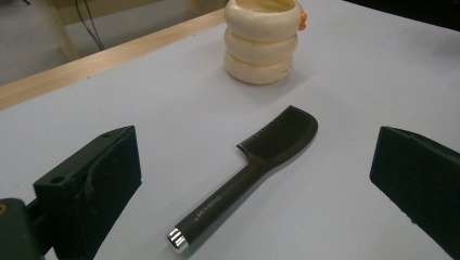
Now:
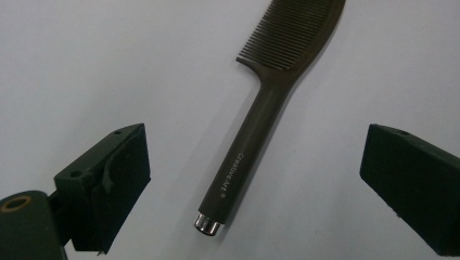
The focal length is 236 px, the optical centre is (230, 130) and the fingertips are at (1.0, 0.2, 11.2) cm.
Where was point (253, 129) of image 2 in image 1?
[233, 186]
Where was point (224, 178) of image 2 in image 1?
[201, 208]
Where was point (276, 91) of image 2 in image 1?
[256, 168]
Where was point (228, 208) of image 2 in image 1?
[198, 231]
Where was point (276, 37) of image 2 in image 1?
[265, 140]
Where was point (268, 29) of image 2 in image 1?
[261, 135]
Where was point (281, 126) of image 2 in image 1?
[253, 195]
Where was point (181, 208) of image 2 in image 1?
[160, 228]
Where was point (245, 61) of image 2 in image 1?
[242, 148]
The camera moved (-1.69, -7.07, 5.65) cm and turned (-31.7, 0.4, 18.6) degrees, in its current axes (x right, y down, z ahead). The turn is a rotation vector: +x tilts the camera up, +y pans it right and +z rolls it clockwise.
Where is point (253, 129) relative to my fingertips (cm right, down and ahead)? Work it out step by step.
In image 1: (233, 186)
Lens distortion: small
Without the rotation = (233, 186) rotated by (31.7, -0.4, -18.6) degrees = (228, 50)
Shift in y = 50 − 129 = -79 px
Pixels from centre = 50 − 130 = -80 px
Depth = (focal length × move down − pixels from centre × move ahead) / shift = (236 × (-7.07) − (-80) × 5.65) / (-79) = (-1668.52 − (-452)) / (-79) = -1216.52 / (-79) = 15.4 cm
Right of the camera = (x − centre x) × depth / focal length = (253 − 230) × 15.4 / 236 = 1.5 cm
Down from the camera = (y − centre y) × depth / focal length = (129 − 130) × 15.4 / 236 = -0.1 cm
Offset = (right, down, depth) − fingertips = (1.5, -0.1, 15.4) − (1.0, 0.2, 11.2) = (0.5, -0.3, 4.2) cm
Between the fingers? no
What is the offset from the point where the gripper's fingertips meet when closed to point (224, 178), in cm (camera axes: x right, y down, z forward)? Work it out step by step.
In image 1: (201, 208)
Lens distortion: small
Without the rotation = (201, 208) rotated by (31.7, -0.4, -18.6) degrees = (205, 81)
Shift in y = 81 − 178 = -97 px
Pixels from centre = 81 − 130 = -49 px
Depth = (focal length × move down − pixels from centre × move ahead) / shift = (236 × (-7.07) − (-49) × 5.65) / (-97) = (-1668.52 − (-276.85)) / (-97) = -1391.67 / (-97) = 14.3 cm
Right of the camera = (x − centre x) × depth / focal length = (224 − 230) × 14.3 / 236 = -0.4 cm
Down from the camera = (y − centre y) × depth / focal length = (178 − 130) × 14.3 / 236 = 2.9 cm
Offset = (right, down, depth) − fingertips = (-0.4, 2.9, 14.3) − (1.0, 0.2, 11.2) = (-1.4, 2.7, 3.1) cm
Between the fingers? no
